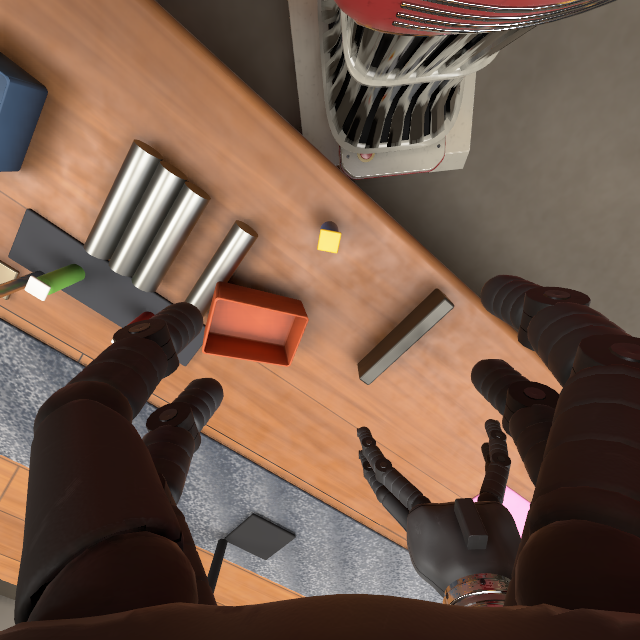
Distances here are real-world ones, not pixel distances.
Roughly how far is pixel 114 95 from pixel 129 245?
17.8cm

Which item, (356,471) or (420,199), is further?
(420,199)

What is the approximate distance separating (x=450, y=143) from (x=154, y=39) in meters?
0.82

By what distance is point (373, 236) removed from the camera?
46.0cm

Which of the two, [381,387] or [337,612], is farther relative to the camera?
[381,387]

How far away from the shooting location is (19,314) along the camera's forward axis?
529mm

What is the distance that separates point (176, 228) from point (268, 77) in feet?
2.75

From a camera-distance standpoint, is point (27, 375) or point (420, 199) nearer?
point (27, 375)

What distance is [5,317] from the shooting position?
53.2cm

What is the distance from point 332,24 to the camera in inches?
28.88

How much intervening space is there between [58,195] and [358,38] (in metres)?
0.48

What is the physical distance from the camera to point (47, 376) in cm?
57.2

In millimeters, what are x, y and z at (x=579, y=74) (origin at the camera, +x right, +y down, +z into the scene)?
(772, -731, 968)

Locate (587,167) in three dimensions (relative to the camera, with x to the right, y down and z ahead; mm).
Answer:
(882, -503, 1073)

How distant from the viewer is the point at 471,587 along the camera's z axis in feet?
0.77

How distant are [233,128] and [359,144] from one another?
527 mm

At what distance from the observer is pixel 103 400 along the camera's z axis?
75 millimetres

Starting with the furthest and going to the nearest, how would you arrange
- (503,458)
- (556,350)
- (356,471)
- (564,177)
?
(564,177) → (356,471) → (503,458) → (556,350)

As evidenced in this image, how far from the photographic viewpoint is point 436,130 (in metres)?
0.81

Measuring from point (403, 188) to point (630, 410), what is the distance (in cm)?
118.4

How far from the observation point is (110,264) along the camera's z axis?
0.46 m

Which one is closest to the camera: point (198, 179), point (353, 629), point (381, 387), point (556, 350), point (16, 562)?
point (353, 629)

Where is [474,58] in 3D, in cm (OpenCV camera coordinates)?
(23.3, -39.4, 49.0)
